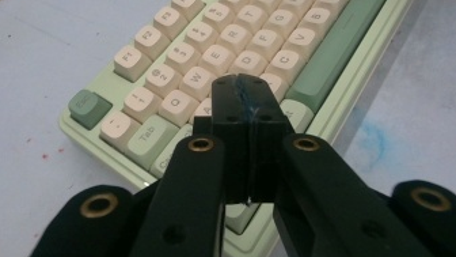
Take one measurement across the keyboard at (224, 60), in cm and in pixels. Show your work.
True size ≈ 20.3 cm
Endpoints: (71, 98), (401, 18)
Apparent size = sqrt((401 - 71)^2 + (98 - 18)^2) = 340 px
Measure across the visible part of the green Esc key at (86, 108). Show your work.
True size ≈ 1.7 cm
Endpoints: (77, 120), (97, 96)
Apparent size = sqrt((97 - 77)^2 + (120 - 96)^2) = 31 px
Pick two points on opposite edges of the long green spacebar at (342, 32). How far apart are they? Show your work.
True size ≈ 1.7 cm
Endpoints: (334, 26), (359, 43)
Apparent size = sqrt((359 - 334)^2 + (43 - 26)^2) = 30 px
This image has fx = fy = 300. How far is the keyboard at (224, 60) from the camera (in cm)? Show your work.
Depth = focal length * true size / apparent size = 300 * 20.3 / 340 = 17.9 cm
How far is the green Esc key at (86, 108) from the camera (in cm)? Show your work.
Depth = focal length * true size / apparent size = 300 * 1.7 / 31 = 16.5 cm
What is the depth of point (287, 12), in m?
0.18
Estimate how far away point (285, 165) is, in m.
0.07
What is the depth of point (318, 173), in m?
0.07
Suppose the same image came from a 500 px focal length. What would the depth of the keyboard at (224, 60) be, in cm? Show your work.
Depth = focal length * true size / apparent size = 500 * 20.3 / 340 = 29.9 cm
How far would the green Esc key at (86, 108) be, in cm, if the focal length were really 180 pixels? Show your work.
Depth = focal length * true size / apparent size = 180 * 1.7 / 31 = 9.9 cm
